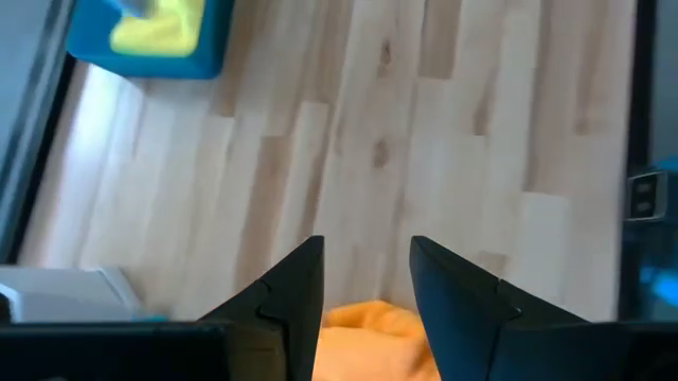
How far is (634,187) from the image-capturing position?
32.5 cm

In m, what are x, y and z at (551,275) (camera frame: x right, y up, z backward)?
(0.213, -0.083, -0.344)

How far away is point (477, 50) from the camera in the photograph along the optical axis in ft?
1.298

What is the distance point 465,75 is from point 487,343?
0.387 m

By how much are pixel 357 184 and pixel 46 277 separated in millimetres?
340

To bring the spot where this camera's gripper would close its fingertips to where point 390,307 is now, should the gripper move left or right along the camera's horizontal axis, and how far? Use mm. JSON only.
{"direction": "right", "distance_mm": 41}

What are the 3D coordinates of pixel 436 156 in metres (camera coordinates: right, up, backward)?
(0.107, 0.042, -0.385)

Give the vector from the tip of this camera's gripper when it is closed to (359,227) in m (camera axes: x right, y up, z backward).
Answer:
(0.011, -0.019, -0.280)

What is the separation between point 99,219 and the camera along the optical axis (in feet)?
1.498

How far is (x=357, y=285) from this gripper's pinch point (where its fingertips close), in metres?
0.283

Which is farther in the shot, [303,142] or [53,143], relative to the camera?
[53,143]

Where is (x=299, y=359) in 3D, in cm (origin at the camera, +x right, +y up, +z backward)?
(-0.9, -3.4, -6.9)

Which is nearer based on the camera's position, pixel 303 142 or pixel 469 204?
pixel 469 204

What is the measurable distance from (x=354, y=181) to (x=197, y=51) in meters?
0.242

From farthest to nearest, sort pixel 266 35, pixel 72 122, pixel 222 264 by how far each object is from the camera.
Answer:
pixel 72 122 → pixel 266 35 → pixel 222 264

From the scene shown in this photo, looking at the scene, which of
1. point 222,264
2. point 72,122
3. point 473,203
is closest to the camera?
point 473,203

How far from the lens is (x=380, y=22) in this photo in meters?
0.424

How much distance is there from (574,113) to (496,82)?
0.088 meters

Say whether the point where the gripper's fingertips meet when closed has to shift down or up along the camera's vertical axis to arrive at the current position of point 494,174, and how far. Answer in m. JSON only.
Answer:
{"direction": "up", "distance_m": 0.040}

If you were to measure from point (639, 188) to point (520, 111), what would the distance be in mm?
132

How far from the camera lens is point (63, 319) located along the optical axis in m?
0.328

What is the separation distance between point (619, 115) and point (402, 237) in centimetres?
26.0

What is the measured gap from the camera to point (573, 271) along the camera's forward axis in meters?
0.341

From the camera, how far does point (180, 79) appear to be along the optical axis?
46.6cm

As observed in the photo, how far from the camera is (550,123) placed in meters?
0.368

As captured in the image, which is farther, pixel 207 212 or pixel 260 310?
pixel 207 212

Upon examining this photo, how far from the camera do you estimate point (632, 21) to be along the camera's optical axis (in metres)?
0.367
